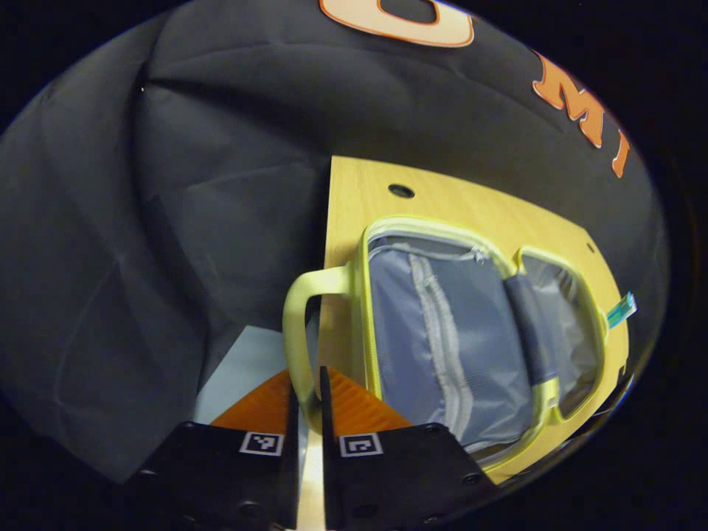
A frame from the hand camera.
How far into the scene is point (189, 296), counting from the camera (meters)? 0.513 meters
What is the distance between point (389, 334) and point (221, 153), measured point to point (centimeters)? 47.5 centimeters
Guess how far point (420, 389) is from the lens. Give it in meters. 0.162 meters
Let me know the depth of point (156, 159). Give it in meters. 0.298 meters
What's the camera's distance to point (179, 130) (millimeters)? 292 millimeters
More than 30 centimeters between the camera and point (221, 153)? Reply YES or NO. YES
